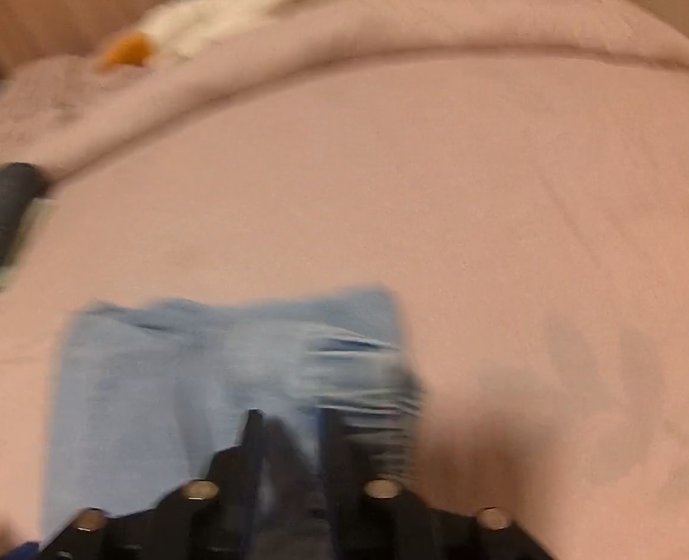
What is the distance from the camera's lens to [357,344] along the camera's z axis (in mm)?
161

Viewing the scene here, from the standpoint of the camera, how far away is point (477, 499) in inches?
4.57

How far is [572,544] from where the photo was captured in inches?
3.72

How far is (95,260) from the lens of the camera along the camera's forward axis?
10.91 inches

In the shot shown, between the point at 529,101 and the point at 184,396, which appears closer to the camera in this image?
the point at 184,396

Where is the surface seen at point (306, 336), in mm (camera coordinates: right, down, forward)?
(-17, 26, 168)

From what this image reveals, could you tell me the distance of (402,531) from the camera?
0.191 ft

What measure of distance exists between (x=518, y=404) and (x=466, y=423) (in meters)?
0.02

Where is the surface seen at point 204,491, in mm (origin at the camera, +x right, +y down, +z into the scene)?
(-30, 46, 67)

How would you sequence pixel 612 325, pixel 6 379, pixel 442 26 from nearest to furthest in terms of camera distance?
pixel 612 325
pixel 6 379
pixel 442 26

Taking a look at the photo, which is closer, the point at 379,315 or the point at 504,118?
the point at 379,315

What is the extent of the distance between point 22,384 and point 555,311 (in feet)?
1.21

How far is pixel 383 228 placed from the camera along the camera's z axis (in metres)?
0.21

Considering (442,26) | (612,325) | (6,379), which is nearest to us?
(612,325)

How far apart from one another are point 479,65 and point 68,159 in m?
0.55

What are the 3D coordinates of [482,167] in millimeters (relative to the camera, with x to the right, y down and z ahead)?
(91, -75, 223)

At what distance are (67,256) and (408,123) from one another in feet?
1.14

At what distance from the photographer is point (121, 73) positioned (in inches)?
22.97

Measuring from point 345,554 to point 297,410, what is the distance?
0.09m

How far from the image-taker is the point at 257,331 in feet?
0.58

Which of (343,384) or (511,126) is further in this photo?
(511,126)

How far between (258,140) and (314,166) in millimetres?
87

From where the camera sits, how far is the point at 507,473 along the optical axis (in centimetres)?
11.8
